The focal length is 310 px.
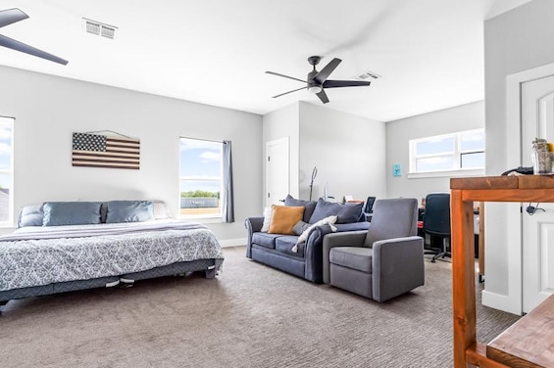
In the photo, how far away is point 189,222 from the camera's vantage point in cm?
423

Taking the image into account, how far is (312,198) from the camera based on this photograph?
582cm

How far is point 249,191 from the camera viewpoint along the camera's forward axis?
6.45 metres

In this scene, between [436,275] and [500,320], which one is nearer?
[500,320]

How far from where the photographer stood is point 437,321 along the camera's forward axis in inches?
93.1

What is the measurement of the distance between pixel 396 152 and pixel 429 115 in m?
1.04

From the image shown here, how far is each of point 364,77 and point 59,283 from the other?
4.47 metres

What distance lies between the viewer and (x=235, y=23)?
3.20m

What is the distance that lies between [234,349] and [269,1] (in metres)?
2.89

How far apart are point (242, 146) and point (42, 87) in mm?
3270

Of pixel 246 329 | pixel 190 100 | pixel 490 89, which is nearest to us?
pixel 246 329

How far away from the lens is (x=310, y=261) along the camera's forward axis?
343cm

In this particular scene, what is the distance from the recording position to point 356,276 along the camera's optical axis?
2.95 metres

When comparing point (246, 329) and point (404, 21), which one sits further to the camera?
point (404, 21)

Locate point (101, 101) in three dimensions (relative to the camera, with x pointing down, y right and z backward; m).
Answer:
(-1.31, -2.78, -5.06)

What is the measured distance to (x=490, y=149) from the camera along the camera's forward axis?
282 cm

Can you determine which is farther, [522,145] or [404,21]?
[404,21]

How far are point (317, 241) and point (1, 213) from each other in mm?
4415

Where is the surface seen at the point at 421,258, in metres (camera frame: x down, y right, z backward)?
(0.78, 1.49, -3.09)

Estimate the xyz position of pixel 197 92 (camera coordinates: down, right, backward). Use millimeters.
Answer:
(-1558, -1344, -5350)

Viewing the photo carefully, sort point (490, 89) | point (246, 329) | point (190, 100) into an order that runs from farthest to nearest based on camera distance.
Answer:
point (190, 100), point (490, 89), point (246, 329)

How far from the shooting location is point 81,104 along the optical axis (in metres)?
4.92

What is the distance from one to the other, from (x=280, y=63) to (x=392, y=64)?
4.90ft
